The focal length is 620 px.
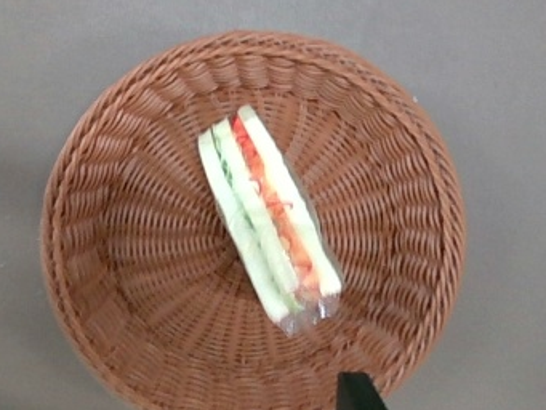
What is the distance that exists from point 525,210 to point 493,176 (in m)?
0.038

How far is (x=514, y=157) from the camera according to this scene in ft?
1.639

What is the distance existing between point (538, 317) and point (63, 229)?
0.380 metres

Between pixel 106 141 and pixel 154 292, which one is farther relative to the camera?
pixel 154 292

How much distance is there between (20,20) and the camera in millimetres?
441

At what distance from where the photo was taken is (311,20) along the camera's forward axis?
464 millimetres

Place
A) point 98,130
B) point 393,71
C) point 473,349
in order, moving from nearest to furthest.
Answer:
point 98,130 → point 393,71 → point 473,349

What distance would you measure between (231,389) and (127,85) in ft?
0.797

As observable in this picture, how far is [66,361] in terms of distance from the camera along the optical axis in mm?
492

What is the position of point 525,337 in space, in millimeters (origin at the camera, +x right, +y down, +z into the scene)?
(202, 106, 528)

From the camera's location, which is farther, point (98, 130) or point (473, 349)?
point (473, 349)

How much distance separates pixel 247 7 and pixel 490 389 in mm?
364

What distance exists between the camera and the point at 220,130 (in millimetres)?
437

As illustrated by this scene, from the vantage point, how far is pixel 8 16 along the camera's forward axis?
43.9cm

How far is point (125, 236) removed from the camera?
0.467m

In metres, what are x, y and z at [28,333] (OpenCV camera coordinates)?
(-0.197, 0.104, 0.485)

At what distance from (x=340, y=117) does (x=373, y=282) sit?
0.129 meters

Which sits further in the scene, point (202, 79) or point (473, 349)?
point (473, 349)

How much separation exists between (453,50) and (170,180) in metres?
0.234

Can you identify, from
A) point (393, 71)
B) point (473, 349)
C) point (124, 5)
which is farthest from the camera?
point (473, 349)

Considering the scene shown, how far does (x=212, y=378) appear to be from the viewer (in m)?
0.483

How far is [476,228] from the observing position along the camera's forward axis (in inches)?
19.94

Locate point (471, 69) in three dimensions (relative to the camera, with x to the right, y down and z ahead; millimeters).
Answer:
(148, -103, 483)
